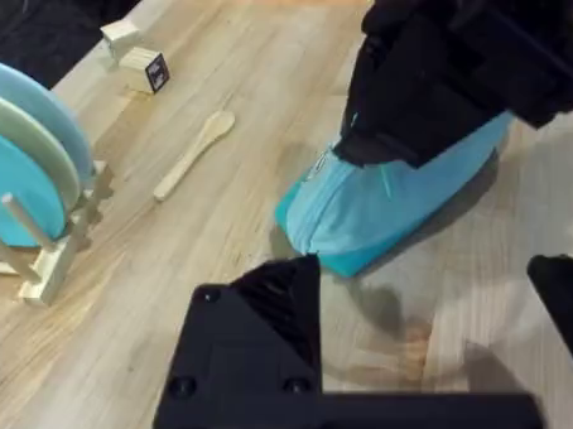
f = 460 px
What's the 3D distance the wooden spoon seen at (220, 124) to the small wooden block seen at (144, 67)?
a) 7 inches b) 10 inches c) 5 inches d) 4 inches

d) 4 inches

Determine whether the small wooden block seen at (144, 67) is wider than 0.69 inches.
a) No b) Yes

b) Yes

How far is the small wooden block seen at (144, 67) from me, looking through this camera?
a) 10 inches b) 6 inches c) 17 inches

c) 17 inches

